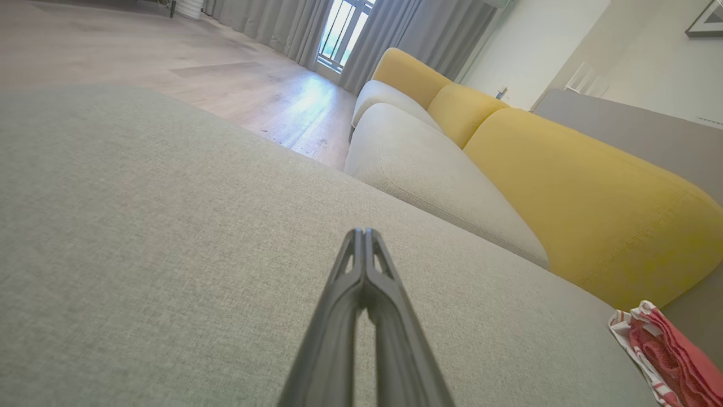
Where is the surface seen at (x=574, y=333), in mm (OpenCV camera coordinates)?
(269, 149, 339)

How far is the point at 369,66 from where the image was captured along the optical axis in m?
3.322

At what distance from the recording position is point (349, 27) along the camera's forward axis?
326.6cm

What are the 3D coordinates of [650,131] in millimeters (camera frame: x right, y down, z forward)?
(1075, -312, 974)

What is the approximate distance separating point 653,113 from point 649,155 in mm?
191

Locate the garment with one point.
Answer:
[666,353]

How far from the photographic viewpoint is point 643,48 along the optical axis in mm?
1401

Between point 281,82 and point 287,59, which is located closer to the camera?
point 281,82

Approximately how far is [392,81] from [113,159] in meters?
2.716

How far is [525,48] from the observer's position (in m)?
2.098

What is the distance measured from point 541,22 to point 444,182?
7.251 feet

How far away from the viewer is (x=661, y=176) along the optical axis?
0.656m

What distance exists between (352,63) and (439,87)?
1.296 metres

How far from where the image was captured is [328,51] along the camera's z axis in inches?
133.95

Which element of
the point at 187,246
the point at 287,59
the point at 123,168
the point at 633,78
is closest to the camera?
the point at 187,246

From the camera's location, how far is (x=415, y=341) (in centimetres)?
6.1

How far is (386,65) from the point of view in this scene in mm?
2565

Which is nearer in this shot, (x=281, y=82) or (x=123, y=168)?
(x=123, y=168)
